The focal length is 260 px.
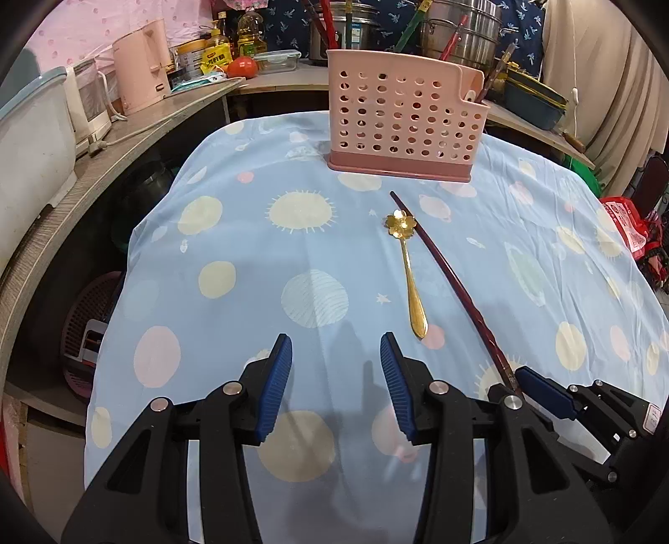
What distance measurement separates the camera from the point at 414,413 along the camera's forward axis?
0.224 ft

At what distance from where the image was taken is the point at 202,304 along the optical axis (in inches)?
6.89

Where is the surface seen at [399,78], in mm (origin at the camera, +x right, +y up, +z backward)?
(64, 192, -197)

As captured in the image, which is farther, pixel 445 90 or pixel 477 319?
pixel 445 90

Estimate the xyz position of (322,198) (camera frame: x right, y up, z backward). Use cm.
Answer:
(-1.3, 7.3, -25.1)

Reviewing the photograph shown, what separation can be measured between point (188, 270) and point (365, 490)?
0.682 ft

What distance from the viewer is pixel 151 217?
23.3 cm

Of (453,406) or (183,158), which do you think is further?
(183,158)

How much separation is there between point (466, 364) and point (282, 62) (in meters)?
0.849

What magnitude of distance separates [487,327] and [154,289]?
270mm

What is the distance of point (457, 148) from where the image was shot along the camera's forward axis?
253 mm

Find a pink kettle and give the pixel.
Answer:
[139, 73]

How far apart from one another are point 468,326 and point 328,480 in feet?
0.461

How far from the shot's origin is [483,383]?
5.57 inches

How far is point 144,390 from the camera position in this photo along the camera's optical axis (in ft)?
0.422

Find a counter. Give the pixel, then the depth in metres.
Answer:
[154, 114], 0.348 metres

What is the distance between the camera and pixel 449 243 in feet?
0.712

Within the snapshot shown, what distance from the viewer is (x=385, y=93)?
0.696 ft

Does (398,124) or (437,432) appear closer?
(437,432)
